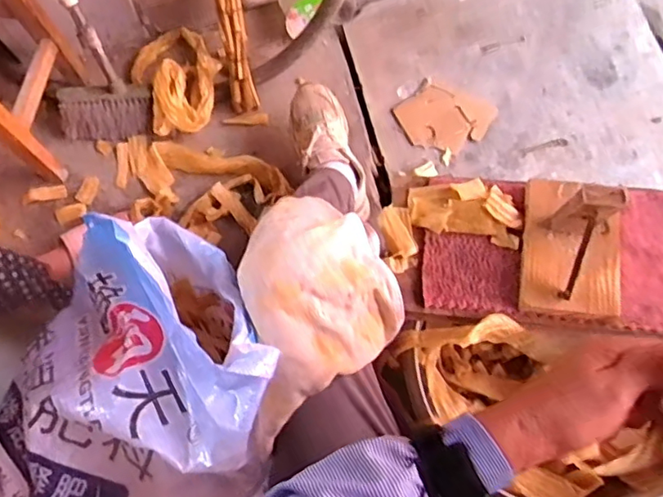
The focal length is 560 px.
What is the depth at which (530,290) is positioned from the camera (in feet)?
1.84

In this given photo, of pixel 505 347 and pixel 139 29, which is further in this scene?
pixel 139 29

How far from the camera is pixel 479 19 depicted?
101.9cm

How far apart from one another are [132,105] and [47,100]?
0.568ft

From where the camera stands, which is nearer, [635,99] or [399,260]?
[399,260]

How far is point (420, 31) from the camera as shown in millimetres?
1042

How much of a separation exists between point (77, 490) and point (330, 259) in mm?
354

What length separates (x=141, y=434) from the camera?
0.50 m

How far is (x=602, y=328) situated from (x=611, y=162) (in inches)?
18.82

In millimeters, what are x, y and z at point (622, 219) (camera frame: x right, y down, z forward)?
(301, -30, 584)

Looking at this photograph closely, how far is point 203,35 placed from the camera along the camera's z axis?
1.06 meters

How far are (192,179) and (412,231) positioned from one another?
0.51 m

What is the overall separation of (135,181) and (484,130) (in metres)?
0.62

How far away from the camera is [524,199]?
1.974 feet

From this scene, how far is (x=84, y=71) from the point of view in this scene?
998 millimetres

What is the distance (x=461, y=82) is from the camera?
1008 mm

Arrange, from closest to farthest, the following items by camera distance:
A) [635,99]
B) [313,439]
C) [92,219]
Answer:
[313,439], [92,219], [635,99]

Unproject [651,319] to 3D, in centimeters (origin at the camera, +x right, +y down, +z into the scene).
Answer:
(31.4, 7.0, 55.7)

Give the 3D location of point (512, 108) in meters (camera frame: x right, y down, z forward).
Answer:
(0.317, -0.246, 0.988)

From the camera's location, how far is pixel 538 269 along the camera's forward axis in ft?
1.87

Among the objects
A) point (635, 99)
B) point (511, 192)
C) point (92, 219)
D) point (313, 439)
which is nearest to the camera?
point (313, 439)

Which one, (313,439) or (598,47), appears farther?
(598,47)

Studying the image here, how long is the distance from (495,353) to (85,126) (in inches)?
31.05
